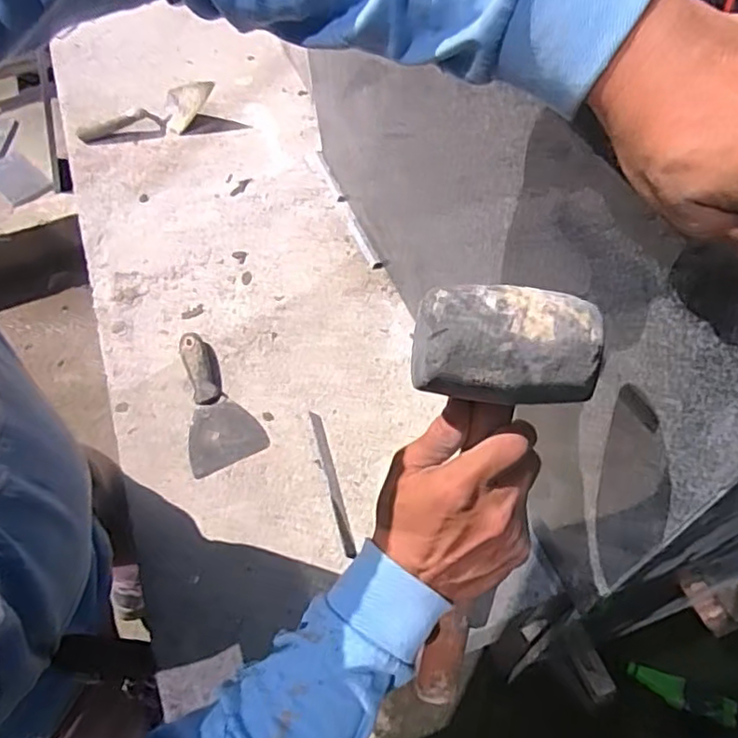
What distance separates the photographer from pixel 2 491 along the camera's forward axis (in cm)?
31.7

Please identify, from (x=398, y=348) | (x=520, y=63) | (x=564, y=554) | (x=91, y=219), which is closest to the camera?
(x=520, y=63)

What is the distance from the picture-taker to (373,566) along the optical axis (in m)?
0.362

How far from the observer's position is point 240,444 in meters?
0.764

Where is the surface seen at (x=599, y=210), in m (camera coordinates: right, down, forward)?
(0.131, -0.090, 0.346)

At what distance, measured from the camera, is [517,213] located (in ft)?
1.468

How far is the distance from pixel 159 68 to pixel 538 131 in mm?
1170

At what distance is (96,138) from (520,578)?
106.7 cm

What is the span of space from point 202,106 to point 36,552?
3.312ft

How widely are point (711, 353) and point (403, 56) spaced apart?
20.7cm

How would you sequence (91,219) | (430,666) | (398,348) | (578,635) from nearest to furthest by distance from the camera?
(430,666), (398,348), (91,219), (578,635)

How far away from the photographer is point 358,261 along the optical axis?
922 mm

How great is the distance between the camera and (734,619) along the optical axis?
119.8cm

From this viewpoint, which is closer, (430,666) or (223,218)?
(430,666)

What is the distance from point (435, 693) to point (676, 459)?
0.252 meters

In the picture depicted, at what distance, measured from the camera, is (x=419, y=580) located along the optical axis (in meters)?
0.355

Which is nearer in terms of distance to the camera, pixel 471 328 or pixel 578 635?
pixel 471 328

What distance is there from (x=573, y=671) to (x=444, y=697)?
33.55 inches

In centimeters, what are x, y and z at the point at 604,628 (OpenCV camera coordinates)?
(44.7, 49.3, 116.4)

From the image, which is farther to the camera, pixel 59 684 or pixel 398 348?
pixel 398 348

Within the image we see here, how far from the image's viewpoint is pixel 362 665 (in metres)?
0.340

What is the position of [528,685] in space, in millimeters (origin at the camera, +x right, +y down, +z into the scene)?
(337, 667, 1293)

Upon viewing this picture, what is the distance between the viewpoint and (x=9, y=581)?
323mm
